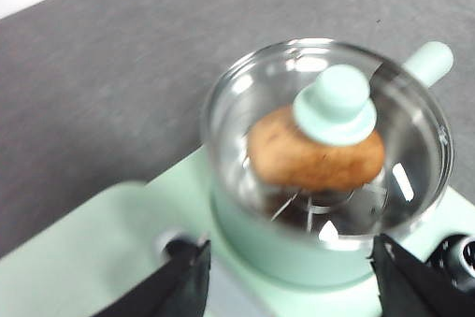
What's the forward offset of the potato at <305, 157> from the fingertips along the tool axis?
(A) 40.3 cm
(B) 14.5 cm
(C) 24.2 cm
B
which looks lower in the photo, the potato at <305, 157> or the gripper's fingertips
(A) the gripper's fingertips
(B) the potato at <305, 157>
A
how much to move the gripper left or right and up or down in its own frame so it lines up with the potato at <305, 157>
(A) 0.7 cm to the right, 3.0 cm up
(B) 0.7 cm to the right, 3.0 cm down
B
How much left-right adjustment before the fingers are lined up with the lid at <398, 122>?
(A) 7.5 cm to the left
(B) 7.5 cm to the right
B
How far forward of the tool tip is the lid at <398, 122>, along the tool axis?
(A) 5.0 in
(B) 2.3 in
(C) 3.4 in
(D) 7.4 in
D
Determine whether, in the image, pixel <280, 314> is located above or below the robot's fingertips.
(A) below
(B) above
A
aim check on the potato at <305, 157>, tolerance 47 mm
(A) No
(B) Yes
B
